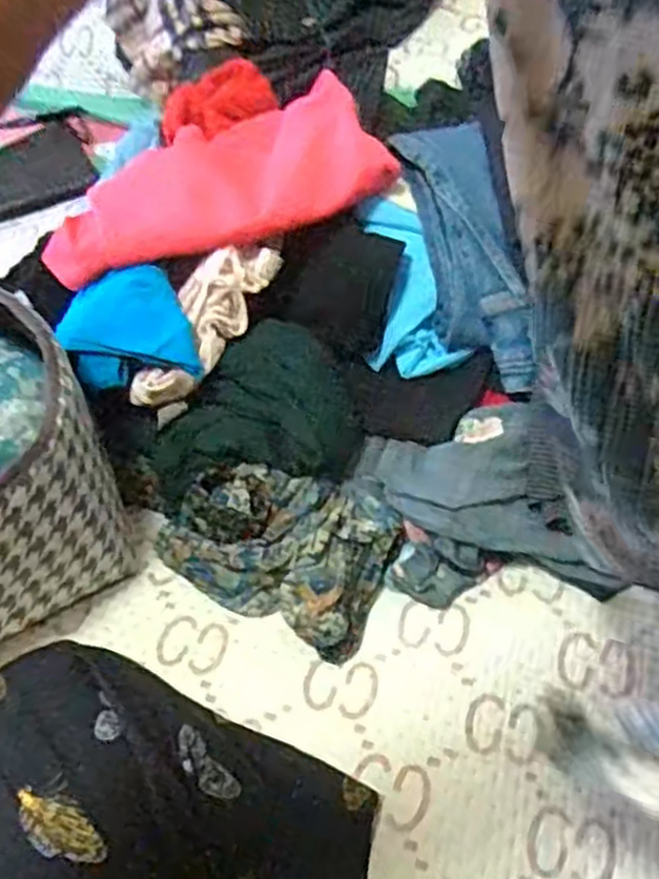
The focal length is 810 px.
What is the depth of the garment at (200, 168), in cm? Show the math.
Edge pixels: (44, 266), (375, 137)
Real span ≈ 32.5 cm
Span in pixels = √((375 - 44)² + (266 - 137)²) = 355 px
Distance = focal length · real span / span in pixels = 810 · 32.5 / 355 = 74.2 cm
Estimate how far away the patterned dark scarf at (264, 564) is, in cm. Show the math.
Edge pixels: (185, 493), (379, 593)
Real span ≈ 17.9 cm
Span in pixels = √((379 - 185)² + (593 - 493)²) = 218 px
Distance = focal length · real span / span in pixels = 810 · 17.9 / 218 = 66.5 cm
